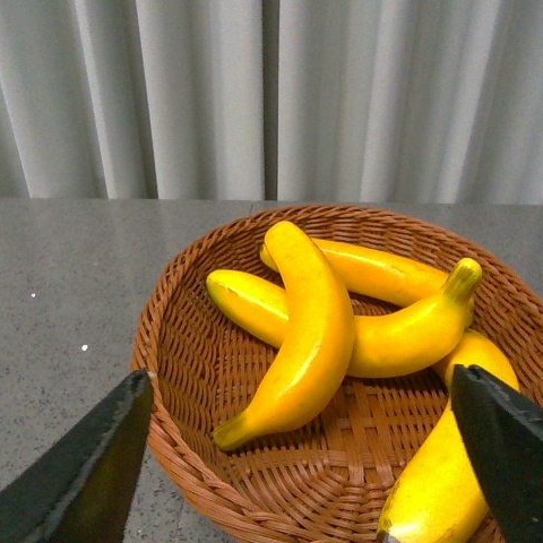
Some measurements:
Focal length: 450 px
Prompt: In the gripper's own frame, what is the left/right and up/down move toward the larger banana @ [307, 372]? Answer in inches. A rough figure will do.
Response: To line the gripper up with the larger banana @ [307, 372] in its own frame, it should move 1 inch right and 4 inches down.

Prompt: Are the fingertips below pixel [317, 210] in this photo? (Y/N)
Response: Y.

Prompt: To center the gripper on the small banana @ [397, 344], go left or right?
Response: For the small banana @ [397, 344], it's right.

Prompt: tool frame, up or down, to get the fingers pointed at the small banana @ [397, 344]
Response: To aim directly at the small banana @ [397, 344], the end effector must shift, in its own frame, down.

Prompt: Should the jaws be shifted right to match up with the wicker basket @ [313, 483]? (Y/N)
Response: Y

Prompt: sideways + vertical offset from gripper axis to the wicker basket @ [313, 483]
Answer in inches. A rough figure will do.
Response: It's 1 inch right and 6 inches down in the gripper's frame.

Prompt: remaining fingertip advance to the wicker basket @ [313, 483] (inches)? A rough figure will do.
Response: Around 3 inches to go.

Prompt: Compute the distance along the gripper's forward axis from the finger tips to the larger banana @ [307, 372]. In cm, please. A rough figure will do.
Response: 11 centimeters.

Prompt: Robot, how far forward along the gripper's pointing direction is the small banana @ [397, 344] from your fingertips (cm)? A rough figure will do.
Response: I'd say 14 centimeters.

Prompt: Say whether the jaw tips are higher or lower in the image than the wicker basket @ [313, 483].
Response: In the image, the jaw tips appear higher than the wicker basket @ [313, 483].

